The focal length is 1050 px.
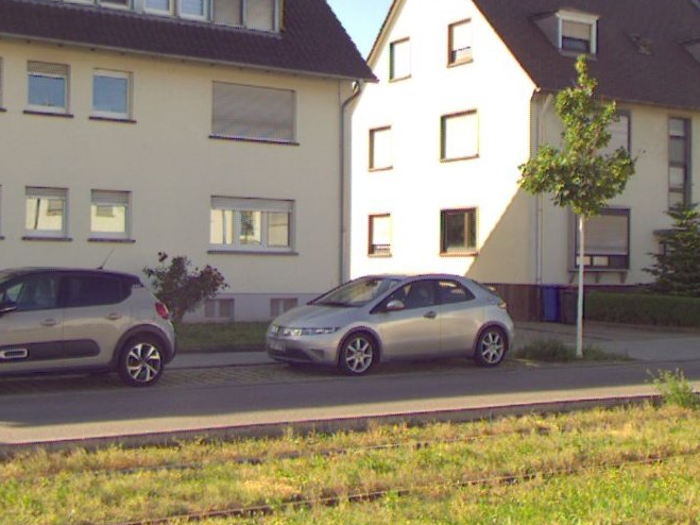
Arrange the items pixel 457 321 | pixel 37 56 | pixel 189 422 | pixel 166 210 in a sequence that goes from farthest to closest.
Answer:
pixel 166 210 > pixel 37 56 > pixel 457 321 > pixel 189 422

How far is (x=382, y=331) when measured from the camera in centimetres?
1554

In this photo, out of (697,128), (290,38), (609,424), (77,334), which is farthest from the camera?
(697,128)

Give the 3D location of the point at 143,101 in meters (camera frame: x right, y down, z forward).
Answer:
(-4.78, -3.57, 23.79)

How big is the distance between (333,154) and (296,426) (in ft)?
59.7

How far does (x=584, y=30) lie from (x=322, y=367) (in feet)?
70.3

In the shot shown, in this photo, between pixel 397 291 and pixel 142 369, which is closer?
pixel 142 369

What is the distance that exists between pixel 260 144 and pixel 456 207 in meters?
10.0

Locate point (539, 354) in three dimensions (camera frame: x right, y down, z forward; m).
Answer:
(3.03, 1.43, 17.24)

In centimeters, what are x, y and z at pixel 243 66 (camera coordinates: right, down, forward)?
(-262, -459, 2530)

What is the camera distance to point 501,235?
3109 centimetres

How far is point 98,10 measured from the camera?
23110mm

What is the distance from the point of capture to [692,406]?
35.3 feet

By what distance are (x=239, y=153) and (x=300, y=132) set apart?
183cm

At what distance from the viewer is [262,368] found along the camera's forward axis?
47.7 feet

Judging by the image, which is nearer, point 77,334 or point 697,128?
point 77,334

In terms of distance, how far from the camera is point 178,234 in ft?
80.0

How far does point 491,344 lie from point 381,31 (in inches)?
837

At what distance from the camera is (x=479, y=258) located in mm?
31878

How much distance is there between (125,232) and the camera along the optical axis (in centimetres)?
2360

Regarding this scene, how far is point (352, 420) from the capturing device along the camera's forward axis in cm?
955

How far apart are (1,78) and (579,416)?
1619 cm
